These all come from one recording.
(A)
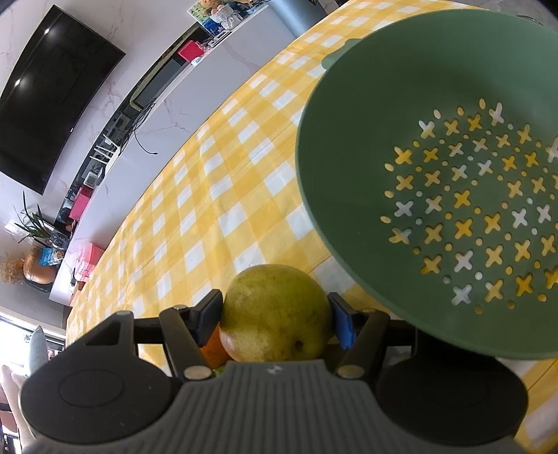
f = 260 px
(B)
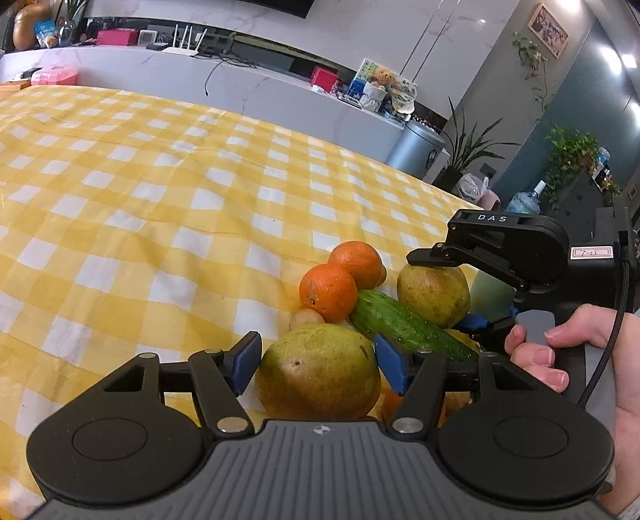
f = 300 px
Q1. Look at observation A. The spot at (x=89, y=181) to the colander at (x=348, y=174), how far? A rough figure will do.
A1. 2167 mm

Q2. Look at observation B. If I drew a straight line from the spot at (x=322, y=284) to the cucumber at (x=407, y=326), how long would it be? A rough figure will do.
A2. 73 mm

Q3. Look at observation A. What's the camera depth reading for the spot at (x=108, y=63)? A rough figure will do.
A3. 1117 mm

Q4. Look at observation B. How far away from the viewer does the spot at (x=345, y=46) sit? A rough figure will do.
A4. 1481 mm

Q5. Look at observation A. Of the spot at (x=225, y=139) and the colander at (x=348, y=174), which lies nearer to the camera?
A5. The colander at (x=348, y=174)

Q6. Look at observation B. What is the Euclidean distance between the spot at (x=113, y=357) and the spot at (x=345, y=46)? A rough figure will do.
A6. 1980 mm

